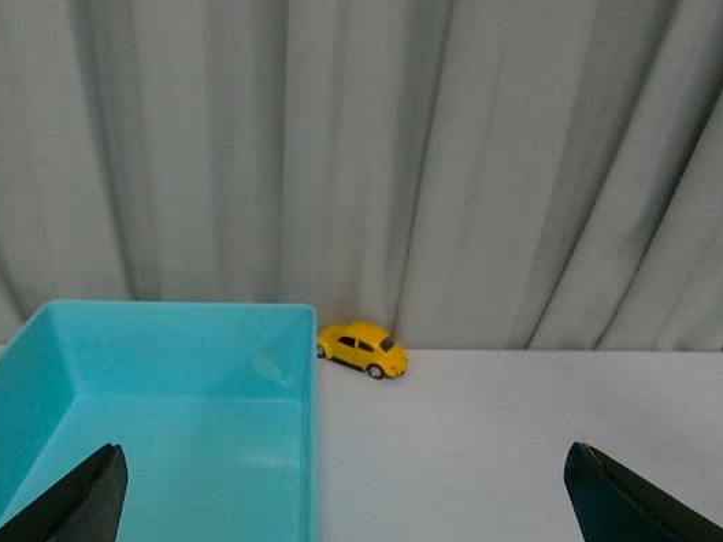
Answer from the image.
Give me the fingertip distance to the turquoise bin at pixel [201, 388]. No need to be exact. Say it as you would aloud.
four hundred thirty-three millimetres

